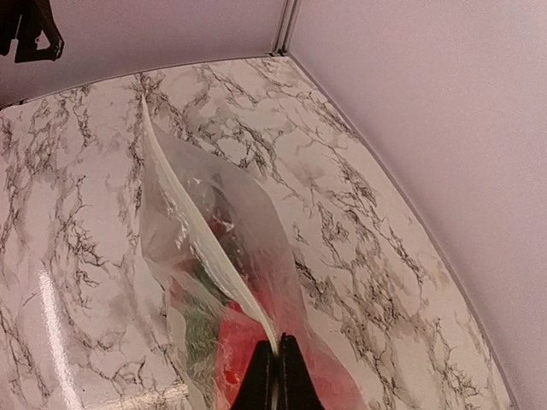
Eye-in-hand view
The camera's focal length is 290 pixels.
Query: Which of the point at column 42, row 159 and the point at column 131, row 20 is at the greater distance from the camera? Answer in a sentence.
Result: From the camera's viewpoint, the farther of the point at column 42, row 159 and the point at column 131, row 20 is the point at column 131, row 20.
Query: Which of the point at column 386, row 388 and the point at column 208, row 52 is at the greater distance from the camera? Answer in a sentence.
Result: From the camera's viewpoint, the farther of the point at column 386, row 388 and the point at column 208, row 52 is the point at column 208, row 52.
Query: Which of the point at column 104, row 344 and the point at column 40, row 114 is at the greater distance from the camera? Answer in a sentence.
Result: From the camera's viewpoint, the farther of the point at column 104, row 344 and the point at column 40, row 114 is the point at column 40, row 114.
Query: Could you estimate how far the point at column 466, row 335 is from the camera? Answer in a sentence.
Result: The point at column 466, row 335 sits 35.1 centimeters from the camera.
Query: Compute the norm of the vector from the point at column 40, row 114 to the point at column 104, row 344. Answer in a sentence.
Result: Taking depth into account, the point at column 40, row 114 and the point at column 104, row 344 are 43.8 centimeters apart.
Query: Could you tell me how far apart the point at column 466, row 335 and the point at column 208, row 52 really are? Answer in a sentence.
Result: The point at column 466, row 335 and the point at column 208, row 52 are 78.3 centimeters apart.
